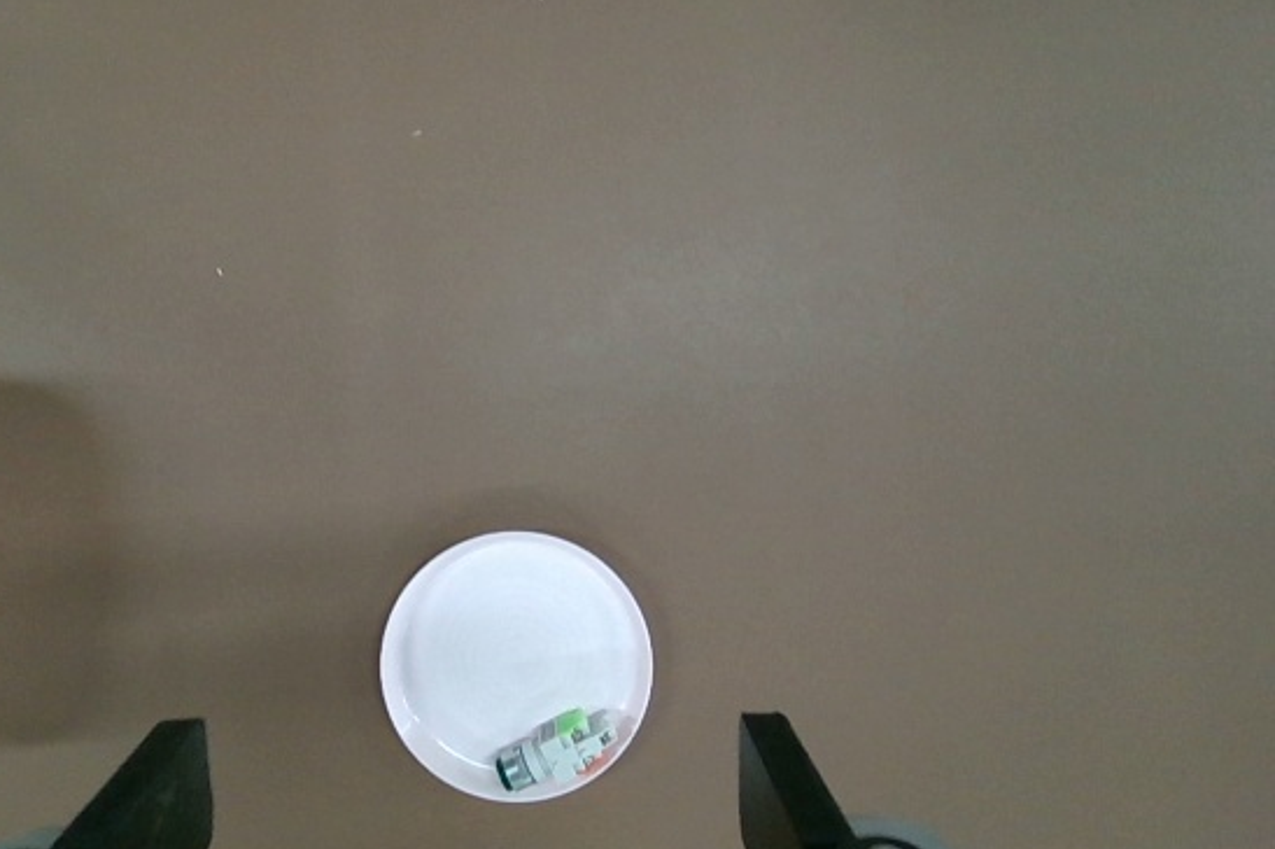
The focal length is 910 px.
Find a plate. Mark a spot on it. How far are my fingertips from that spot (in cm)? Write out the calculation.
Where the fingertips would meet: at (474, 733), depth ≈ 16.4 cm
Plate: at (516, 633), depth ≈ 62.3 cm
Forward = object depth - fingertip depth = 62.3 - 16.4 = 45.9 cm
Right of the fingertips ≈ -0.2 cm
Down from the fingertips ≈ 9.8 cm
Total distance = √(forward² + right² + down²) = √(45.9² + (-0.2)² + 9.8²) = 46.9 cm
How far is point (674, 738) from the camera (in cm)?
62.6
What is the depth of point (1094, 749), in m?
0.623
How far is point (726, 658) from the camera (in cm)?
62.5
